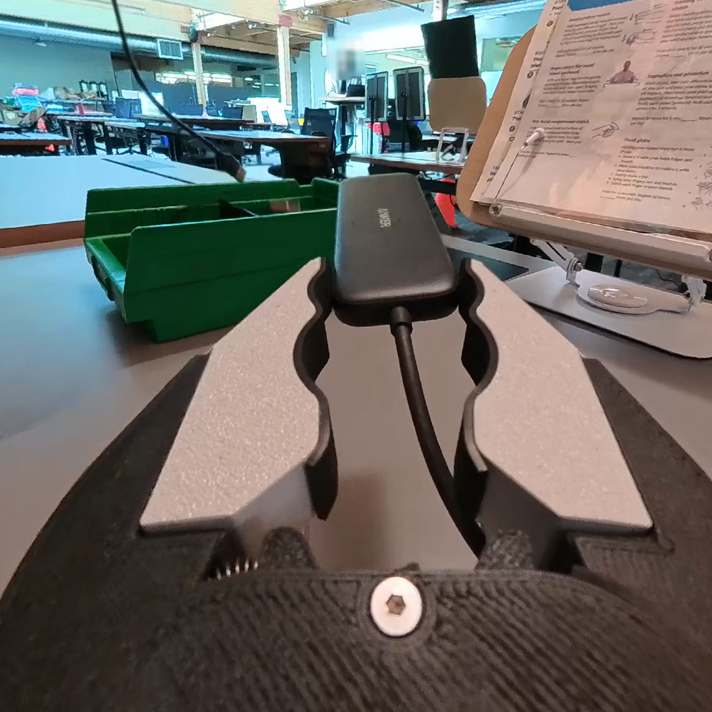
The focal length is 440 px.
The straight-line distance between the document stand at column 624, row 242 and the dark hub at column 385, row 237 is 28cm.
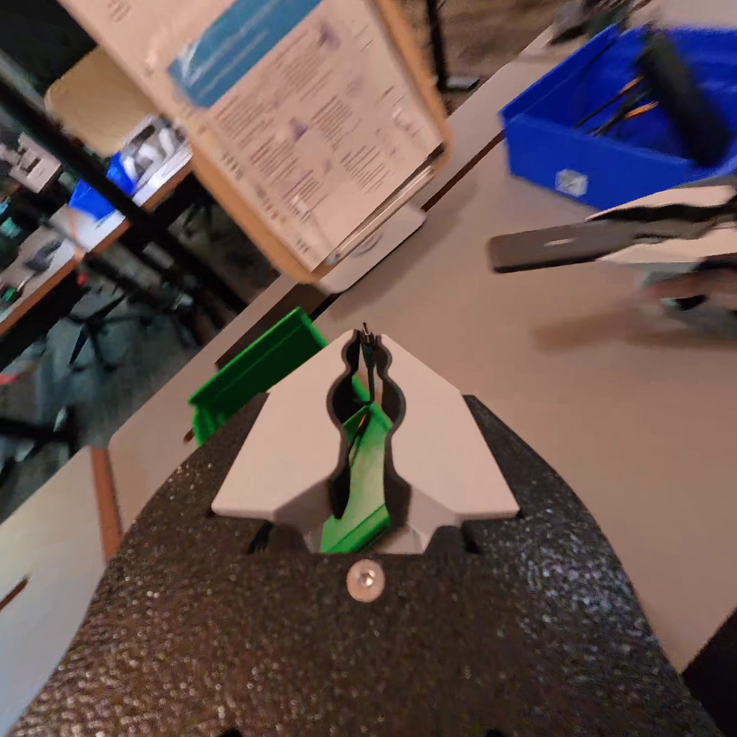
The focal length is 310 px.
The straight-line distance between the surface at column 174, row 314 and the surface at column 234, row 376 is 173cm.
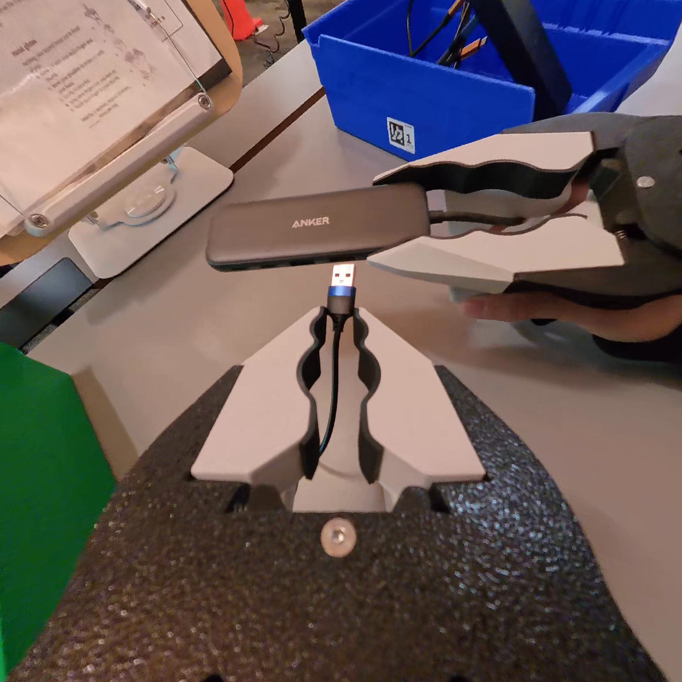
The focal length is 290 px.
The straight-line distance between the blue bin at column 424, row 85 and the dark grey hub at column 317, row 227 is 22cm.
